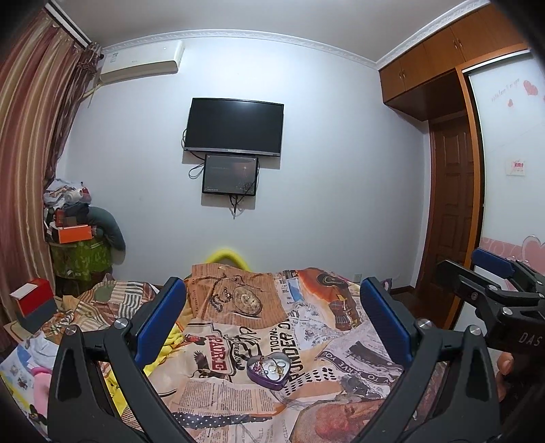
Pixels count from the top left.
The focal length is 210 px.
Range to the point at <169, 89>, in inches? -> Roughly 52.8 in
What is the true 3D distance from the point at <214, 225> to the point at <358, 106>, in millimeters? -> Roughly 1675 mm
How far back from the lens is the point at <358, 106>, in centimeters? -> Roughly 164.3 cm
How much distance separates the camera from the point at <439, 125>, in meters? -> Roughly 1.564 m
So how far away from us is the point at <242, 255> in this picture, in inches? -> Roughly 63.6 in
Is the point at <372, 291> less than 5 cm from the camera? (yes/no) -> No
